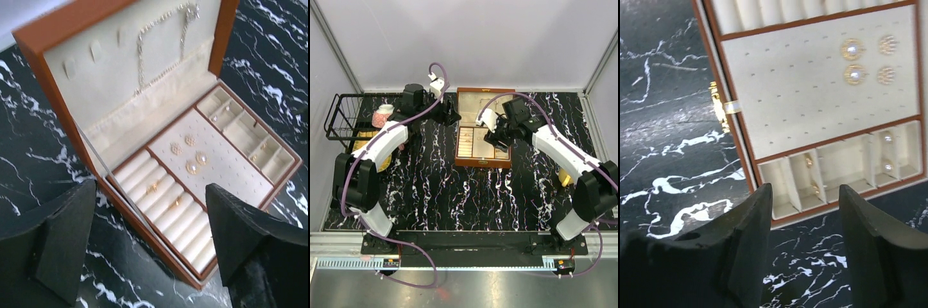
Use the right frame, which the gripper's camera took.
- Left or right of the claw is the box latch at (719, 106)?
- Left.
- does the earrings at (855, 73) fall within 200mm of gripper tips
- Yes.
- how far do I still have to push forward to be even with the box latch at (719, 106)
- Roughly 7.1cm.
